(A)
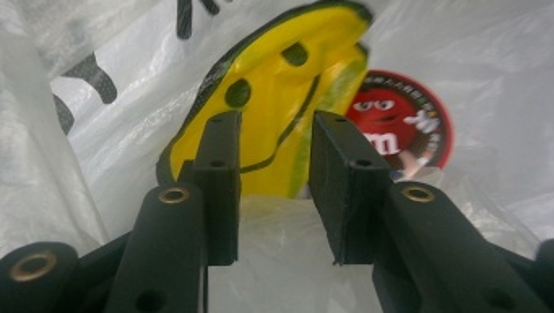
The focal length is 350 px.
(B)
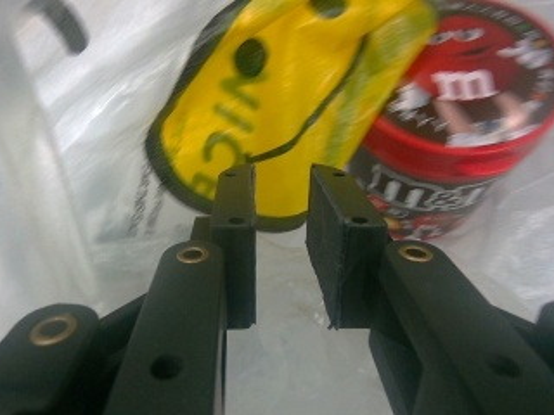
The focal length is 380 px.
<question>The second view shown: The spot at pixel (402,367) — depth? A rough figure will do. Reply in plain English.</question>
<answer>The range from the camera to the spot at pixel (402,367) is 7 centimeters.</answer>
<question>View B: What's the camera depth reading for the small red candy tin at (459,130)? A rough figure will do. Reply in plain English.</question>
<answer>The small red candy tin at (459,130) sits 11 centimeters from the camera.</answer>
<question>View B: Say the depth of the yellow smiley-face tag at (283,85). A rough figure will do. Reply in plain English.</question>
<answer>The distance between the lens and the yellow smiley-face tag at (283,85) is 13 centimeters.</answer>
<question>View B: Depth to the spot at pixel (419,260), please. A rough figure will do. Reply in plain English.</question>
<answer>The range from the camera to the spot at pixel (419,260) is 7 centimeters.</answer>
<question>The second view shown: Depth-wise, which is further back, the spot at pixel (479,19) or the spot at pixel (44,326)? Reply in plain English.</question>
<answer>Of the pair the spot at pixel (479,19) and the spot at pixel (44,326), the one farther out is the spot at pixel (479,19).</answer>
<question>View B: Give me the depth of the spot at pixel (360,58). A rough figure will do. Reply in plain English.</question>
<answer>In camera coordinates, the spot at pixel (360,58) has a depth of 12 centimeters.</answer>
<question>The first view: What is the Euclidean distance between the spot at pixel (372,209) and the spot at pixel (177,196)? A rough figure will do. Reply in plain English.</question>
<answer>The direct distance between the spot at pixel (372,209) and the spot at pixel (177,196) works out to 4 centimeters.</answer>
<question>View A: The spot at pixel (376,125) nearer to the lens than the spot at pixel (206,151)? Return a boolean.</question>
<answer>False</answer>
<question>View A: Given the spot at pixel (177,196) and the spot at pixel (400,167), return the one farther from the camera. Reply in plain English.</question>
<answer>Comparing the spot at pixel (400,167) and the spot at pixel (177,196), the more distant object is the spot at pixel (400,167).</answer>
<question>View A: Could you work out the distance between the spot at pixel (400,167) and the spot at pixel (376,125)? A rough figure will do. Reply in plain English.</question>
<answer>The direct distance between the spot at pixel (400,167) and the spot at pixel (376,125) works out to 2 centimeters.</answer>
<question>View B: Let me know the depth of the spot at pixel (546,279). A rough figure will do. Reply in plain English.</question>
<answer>Relative to the camera, the spot at pixel (546,279) sits at a depth of 16 centimeters.</answer>
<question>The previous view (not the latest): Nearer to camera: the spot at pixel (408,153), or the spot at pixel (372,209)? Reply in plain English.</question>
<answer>The nearer to the camera, of the spot at pixel (408,153) and the spot at pixel (372,209), is the spot at pixel (372,209).</answer>
